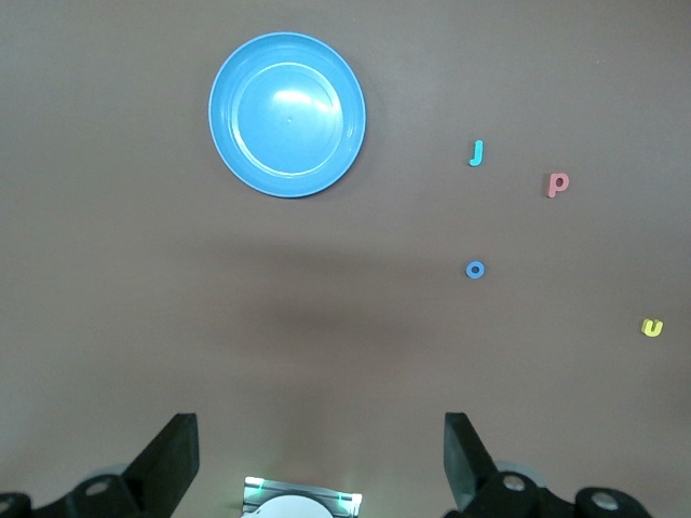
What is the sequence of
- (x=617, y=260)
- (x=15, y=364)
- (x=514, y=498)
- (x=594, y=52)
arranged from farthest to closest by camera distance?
(x=15, y=364), (x=617, y=260), (x=594, y=52), (x=514, y=498)

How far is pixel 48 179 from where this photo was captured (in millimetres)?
573

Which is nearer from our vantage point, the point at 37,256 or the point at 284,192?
the point at 284,192

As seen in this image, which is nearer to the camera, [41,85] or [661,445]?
[41,85]

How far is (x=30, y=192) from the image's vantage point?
0.58m

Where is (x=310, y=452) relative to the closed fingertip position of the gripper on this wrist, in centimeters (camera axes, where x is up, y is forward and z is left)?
(-24.0, 50.3, 5.1)

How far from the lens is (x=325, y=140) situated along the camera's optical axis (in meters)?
0.55

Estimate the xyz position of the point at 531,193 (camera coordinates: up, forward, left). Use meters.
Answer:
(0.095, 0.565, -0.248)

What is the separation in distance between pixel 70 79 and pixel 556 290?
71.9 centimetres

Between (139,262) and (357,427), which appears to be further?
(357,427)

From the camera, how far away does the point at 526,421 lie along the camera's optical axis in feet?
2.12

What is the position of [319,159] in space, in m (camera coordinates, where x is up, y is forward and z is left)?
(0.138, 0.552, 0.039)

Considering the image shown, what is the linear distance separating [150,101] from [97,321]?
12.94 inches

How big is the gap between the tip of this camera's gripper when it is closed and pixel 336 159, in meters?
0.43

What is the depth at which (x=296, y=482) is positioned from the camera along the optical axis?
2.235 feet

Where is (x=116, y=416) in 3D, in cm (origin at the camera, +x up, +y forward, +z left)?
(-24.2, 65.9, 37.0)

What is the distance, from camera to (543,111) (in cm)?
54.0

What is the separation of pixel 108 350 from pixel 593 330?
72.5cm

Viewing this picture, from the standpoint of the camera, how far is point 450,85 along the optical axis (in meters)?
0.54

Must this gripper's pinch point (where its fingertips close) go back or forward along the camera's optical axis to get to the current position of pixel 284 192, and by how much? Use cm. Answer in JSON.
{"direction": "forward", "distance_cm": 38.8}

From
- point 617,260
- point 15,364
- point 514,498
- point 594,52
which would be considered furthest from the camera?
point 15,364

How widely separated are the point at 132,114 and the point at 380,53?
33.5 cm

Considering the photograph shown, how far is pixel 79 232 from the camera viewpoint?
58.9cm

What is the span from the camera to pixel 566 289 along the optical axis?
0.59m

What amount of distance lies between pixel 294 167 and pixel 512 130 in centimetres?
29.1

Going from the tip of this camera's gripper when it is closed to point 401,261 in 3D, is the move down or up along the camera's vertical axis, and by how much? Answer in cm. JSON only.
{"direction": "up", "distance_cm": 6.5}

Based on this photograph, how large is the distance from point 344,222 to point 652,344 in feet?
1.60
